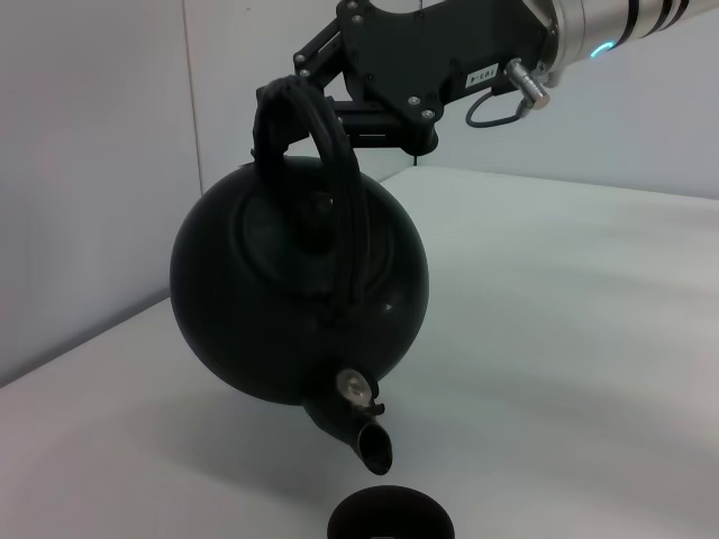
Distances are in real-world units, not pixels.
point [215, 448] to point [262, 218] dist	14.5 cm.
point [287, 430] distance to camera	39.1 cm.
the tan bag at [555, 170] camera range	Not in frame.
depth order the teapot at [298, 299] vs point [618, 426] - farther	Point [618, 426].
